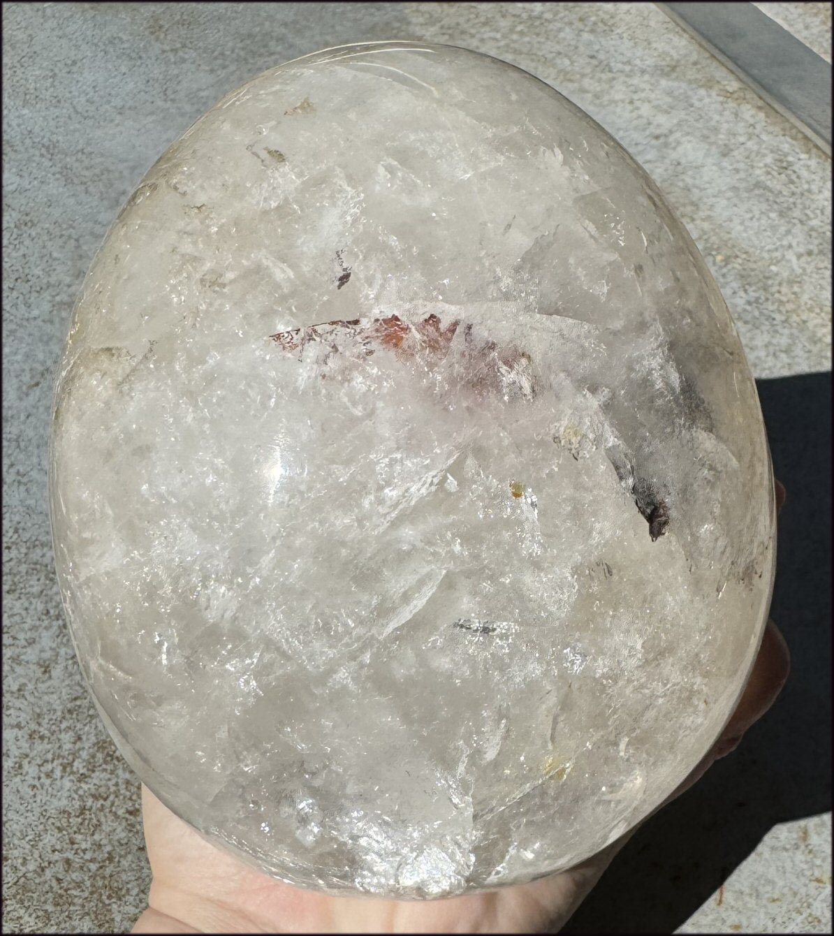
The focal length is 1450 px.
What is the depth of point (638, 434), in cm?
24.2
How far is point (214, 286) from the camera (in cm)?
24.3
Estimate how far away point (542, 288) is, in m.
0.241
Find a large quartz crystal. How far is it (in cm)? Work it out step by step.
Pixel: (411, 481)
Endpoints: (365, 49), (450, 887)
Size in pixels = √((450 - 365)² + (887 - 49)²) = 842 px
Physical size ≈ 14.0 cm
Distance = focal length · physical size / size in pixels = 1450 · 14.0 / 842 = 24.1 cm
